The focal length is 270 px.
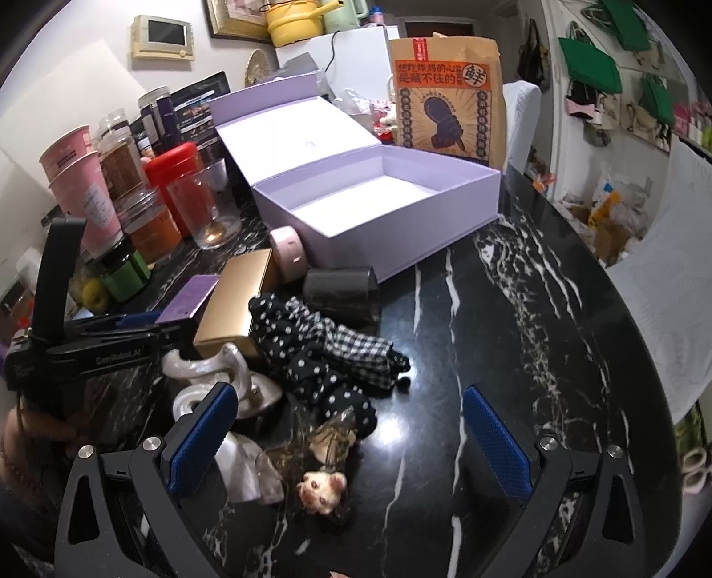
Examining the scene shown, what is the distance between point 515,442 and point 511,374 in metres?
0.094

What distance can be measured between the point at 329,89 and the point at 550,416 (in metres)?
0.810

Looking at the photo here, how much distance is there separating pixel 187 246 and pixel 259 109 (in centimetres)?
29.7

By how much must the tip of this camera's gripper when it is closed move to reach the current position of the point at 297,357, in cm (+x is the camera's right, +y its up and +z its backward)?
(-2.9, 0.8, -1.1)

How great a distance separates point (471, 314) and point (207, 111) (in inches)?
21.37

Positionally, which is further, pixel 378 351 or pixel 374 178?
pixel 374 178

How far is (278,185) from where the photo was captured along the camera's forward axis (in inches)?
13.50

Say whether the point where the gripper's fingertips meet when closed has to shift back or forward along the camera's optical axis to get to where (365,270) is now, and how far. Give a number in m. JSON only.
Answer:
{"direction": "forward", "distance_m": 0.041}

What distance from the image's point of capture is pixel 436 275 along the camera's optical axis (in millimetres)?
224

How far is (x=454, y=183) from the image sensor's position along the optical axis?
0.313 m

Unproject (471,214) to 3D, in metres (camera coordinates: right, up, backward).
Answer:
(0.124, 0.091, -0.251)

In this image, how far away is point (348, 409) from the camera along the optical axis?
12.3cm

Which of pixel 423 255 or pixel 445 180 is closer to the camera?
pixel 423 255

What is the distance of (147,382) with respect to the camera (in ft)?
0.611

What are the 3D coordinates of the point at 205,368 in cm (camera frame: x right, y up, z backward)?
(-8.7, -3.9, -14.5)

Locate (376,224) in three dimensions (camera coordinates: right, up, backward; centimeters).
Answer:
(1.9, 5.8, -19.4)

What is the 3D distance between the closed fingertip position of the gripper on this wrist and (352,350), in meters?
0.023

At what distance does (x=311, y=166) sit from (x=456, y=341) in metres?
0.313

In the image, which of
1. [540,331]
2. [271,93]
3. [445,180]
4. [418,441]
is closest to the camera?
[418,441]

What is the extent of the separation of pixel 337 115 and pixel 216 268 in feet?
1.139

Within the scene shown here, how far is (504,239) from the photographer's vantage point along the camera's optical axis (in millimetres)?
249

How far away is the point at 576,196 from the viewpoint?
1417mm

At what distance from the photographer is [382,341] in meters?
0.151

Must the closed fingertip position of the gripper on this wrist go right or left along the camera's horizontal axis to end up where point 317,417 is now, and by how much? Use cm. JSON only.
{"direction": "left", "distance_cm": 1.9}

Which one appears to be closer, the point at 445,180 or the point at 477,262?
the point at 477,262

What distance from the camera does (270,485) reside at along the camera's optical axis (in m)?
0.107

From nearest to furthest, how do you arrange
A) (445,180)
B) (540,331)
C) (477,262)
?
1. (540,331)
2. (477,262)
3. (445,180)
